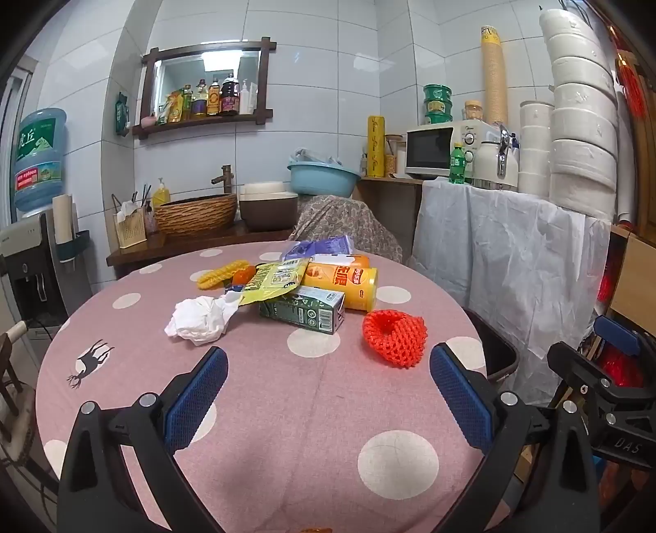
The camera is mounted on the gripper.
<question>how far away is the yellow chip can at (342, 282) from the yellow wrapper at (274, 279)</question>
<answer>0.101 m</answer>
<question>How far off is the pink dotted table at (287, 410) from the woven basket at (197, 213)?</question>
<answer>0.853 m</answer>
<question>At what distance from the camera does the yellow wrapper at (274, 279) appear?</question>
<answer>0.362 m</answer>
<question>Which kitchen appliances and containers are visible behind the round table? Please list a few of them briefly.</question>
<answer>Microwave, kettle, basins, woven basket</answer>
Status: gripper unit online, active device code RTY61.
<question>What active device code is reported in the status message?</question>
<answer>The active device code is RTY61.</answer>
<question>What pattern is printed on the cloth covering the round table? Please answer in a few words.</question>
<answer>White polka dots</answer>
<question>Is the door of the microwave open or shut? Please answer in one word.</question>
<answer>Shut</answer>
